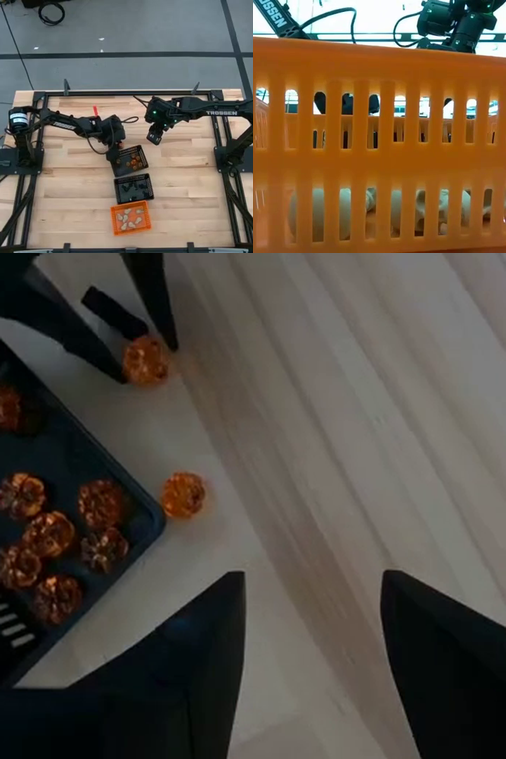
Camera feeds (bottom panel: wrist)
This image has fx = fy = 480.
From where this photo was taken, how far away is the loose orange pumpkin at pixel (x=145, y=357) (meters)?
0.242 m

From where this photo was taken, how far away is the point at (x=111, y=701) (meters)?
0.039 m

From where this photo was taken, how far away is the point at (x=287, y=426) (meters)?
0.238 m

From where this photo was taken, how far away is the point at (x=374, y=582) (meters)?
0.225 m

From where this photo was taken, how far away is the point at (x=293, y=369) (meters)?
0.240 m

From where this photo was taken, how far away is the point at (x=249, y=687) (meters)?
0.229 m

